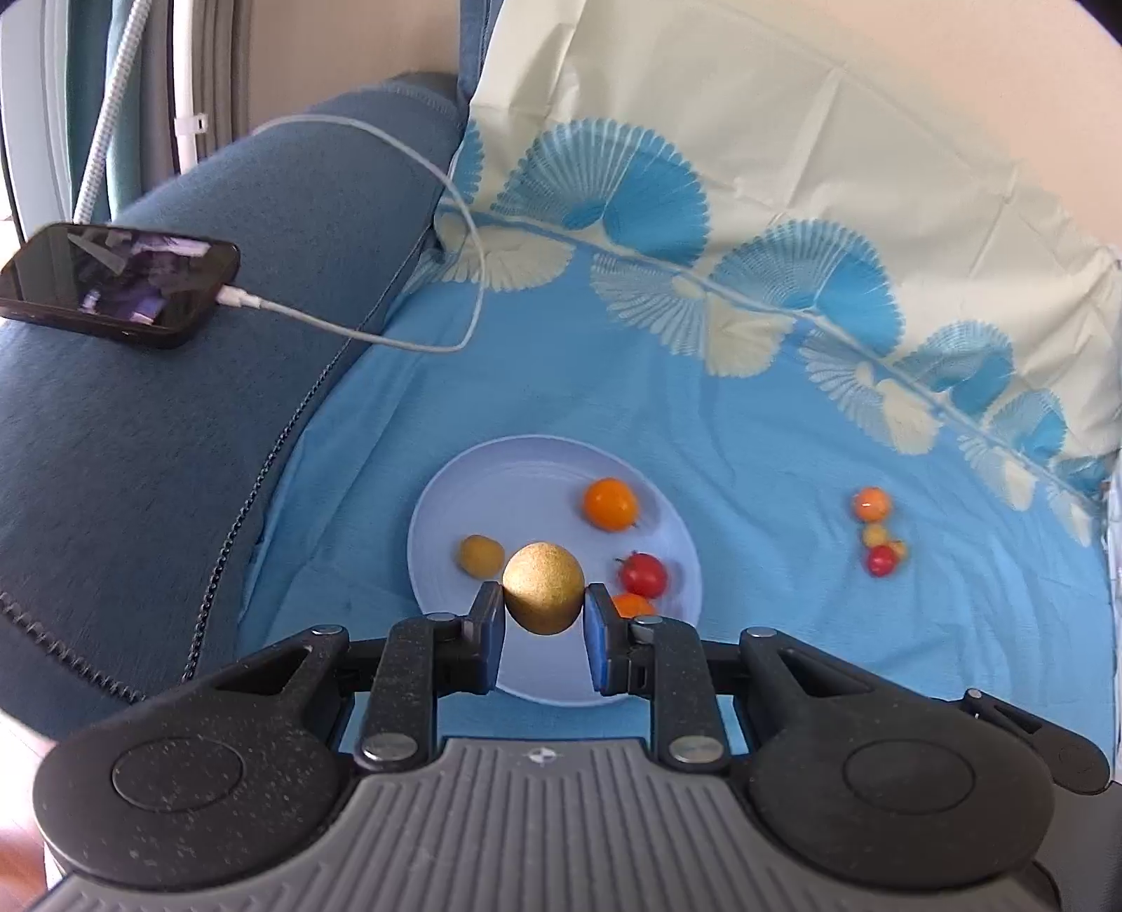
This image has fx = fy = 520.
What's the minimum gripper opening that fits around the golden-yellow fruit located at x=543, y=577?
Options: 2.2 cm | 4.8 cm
2.2 cm
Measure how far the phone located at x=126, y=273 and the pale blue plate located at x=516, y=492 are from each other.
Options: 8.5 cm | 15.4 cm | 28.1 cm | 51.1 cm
28.1 cm
